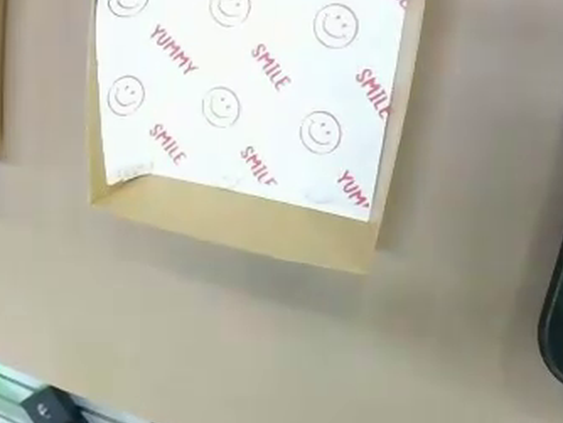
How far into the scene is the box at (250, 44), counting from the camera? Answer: about 25.1 cm
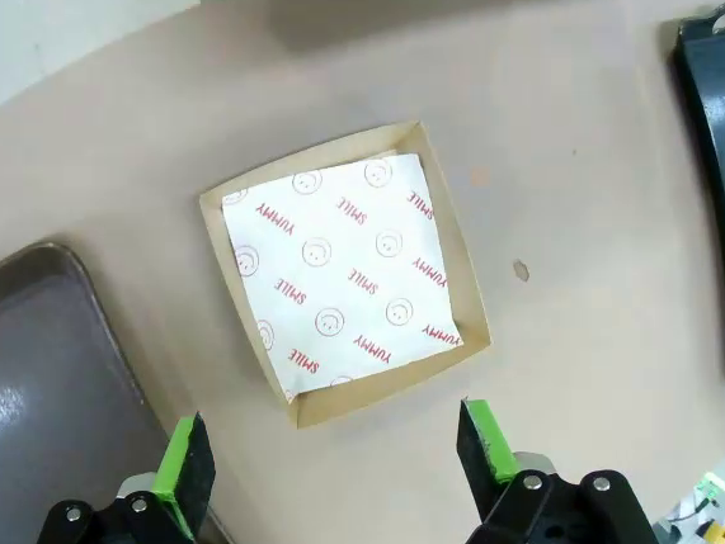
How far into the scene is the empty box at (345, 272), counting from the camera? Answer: about 27.7 cm
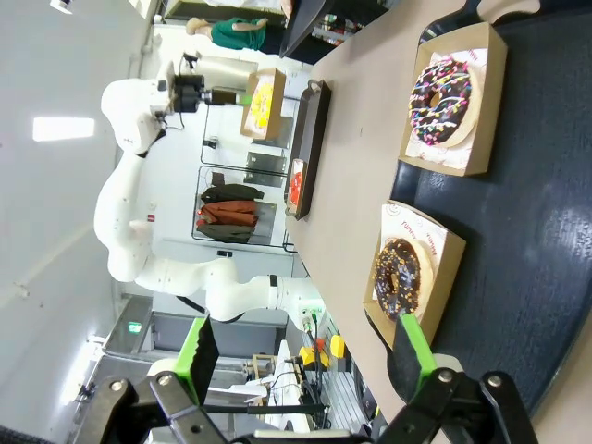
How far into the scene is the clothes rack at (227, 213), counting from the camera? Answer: about 402.6 cm
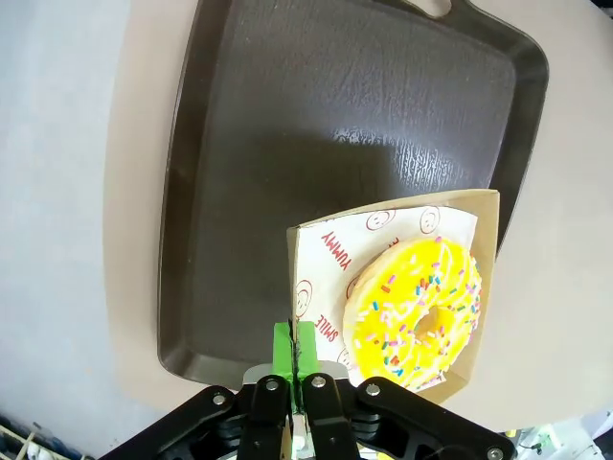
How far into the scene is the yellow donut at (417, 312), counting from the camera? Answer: about 16.3 cm
